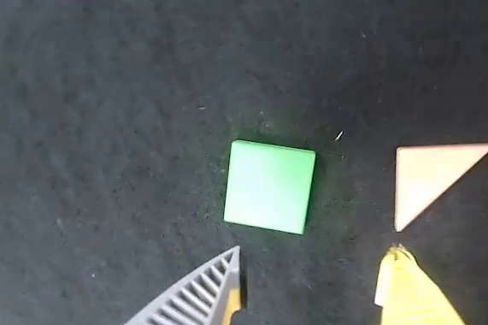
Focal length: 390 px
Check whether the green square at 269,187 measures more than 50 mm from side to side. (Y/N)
N
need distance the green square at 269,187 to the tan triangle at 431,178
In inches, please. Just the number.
2.6
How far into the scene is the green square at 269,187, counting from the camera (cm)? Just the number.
16.4
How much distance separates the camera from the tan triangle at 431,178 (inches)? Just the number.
6.2
